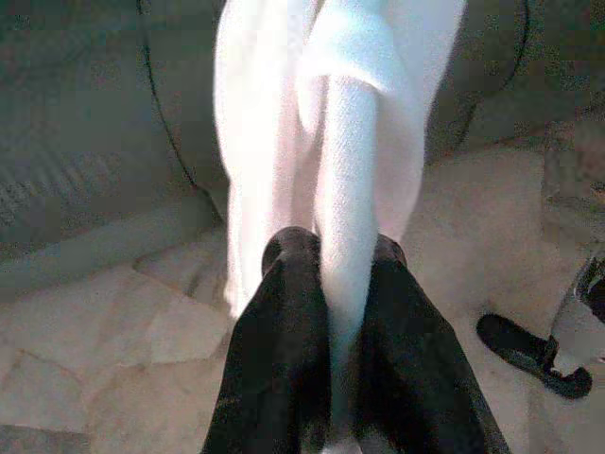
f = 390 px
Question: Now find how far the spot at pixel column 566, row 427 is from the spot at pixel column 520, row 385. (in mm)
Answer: 84 mm

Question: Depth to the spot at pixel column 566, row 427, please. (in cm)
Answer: 60.6 cm

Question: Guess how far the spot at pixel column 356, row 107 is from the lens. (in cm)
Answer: 6.2 cm

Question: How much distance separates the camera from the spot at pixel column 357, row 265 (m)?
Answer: 0.064 m

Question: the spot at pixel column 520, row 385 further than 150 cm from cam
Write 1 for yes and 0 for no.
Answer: 0

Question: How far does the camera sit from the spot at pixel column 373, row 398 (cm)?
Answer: 6.0 cm

